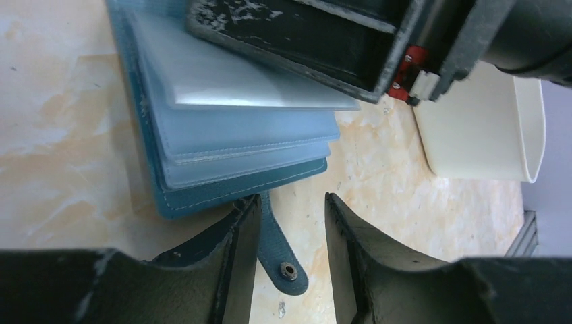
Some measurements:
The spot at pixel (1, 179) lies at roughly 92 mm from the camera.
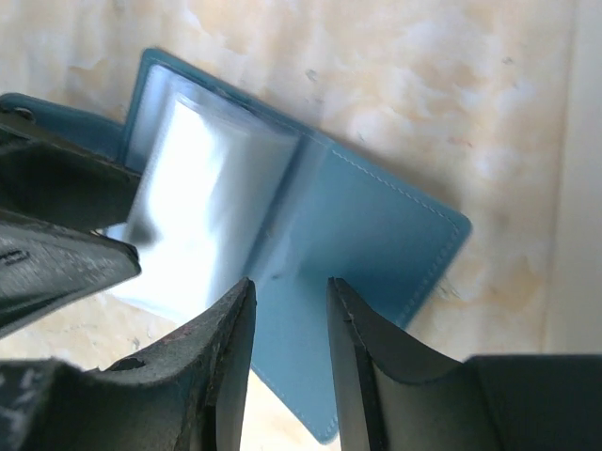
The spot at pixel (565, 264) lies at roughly 135 mm from the camera.
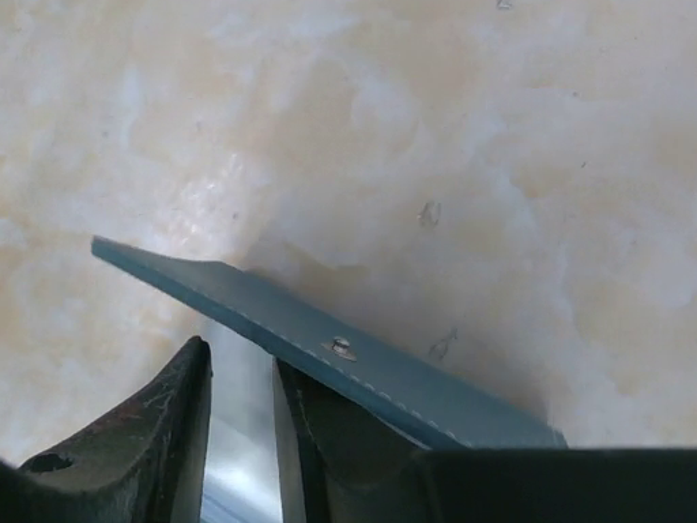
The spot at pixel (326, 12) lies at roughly 185 mm from the camera.
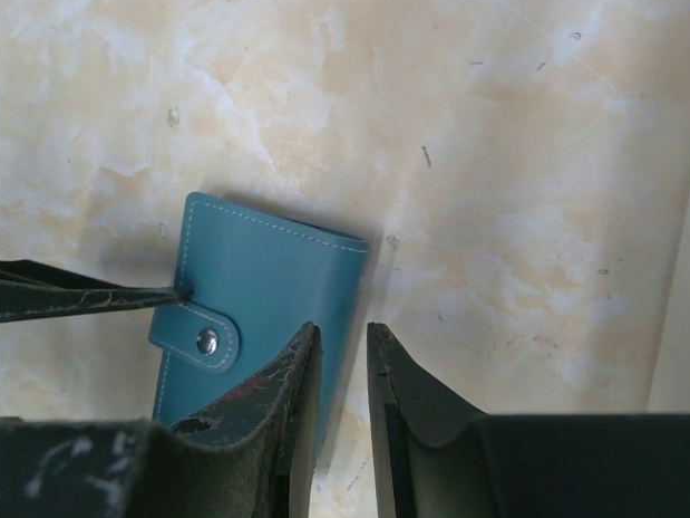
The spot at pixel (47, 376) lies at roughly 246 mm from the camera.
